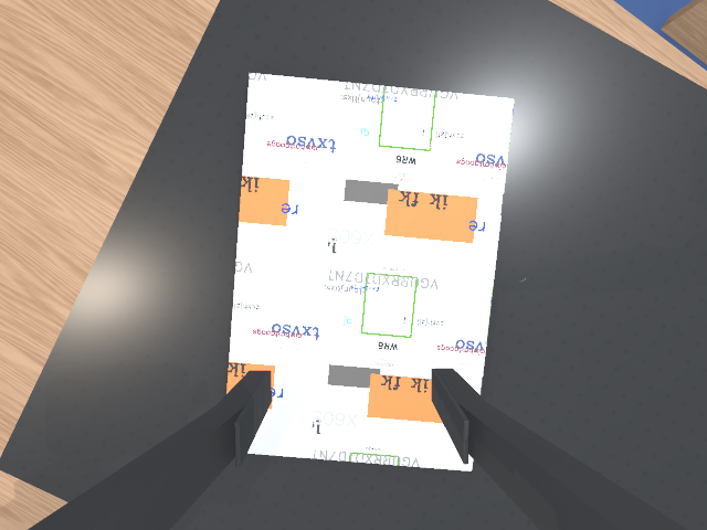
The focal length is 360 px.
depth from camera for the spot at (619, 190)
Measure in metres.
I'd say 0.244 meters.
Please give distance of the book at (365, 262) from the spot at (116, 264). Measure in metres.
~0.166 meters
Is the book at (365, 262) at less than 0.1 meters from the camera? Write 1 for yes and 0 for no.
0
